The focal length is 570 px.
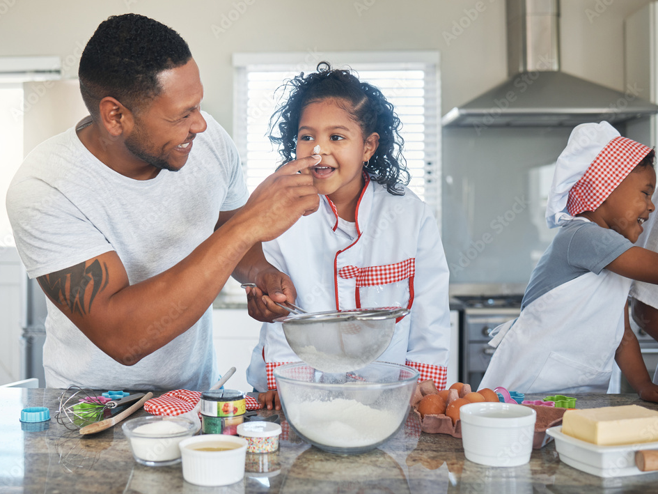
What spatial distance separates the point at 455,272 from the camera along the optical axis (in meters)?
3.46

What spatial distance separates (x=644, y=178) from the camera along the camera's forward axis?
154cm

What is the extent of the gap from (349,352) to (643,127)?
2929 mm

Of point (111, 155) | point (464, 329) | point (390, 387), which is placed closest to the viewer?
point (390, 387)

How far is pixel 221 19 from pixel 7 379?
251cm

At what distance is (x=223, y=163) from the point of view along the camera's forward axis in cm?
157

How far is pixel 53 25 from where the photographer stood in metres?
3.42

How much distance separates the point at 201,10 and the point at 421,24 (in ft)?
4.30

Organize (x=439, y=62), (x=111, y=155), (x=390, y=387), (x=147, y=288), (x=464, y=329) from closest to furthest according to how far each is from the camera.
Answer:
1. (x=390, y=387)
2. (x=147, y=288)
3. (x=111, y=155)
4. (x=464, y=329)
5. (x=439, y=62)

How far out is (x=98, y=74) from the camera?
1186 mm

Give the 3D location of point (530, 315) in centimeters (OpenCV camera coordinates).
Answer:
(55, 18, 156)

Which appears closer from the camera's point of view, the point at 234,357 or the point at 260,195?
the point at 260,195

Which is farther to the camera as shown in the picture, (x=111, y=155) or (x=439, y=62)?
(x=439, y=62)

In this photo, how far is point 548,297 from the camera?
1.53m

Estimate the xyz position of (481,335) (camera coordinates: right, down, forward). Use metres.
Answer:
(0.74, 0.43, 2.80)

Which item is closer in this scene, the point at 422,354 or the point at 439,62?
the point at 422,354

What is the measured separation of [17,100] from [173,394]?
3.24m

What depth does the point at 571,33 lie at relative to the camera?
3.41m

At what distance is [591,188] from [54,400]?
1.43 meters

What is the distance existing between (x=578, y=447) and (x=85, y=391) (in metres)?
1.04

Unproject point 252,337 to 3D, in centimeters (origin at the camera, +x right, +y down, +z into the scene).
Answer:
(-39, 46, 287)

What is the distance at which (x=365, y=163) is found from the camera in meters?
1.76

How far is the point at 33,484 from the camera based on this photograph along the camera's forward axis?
82 cm
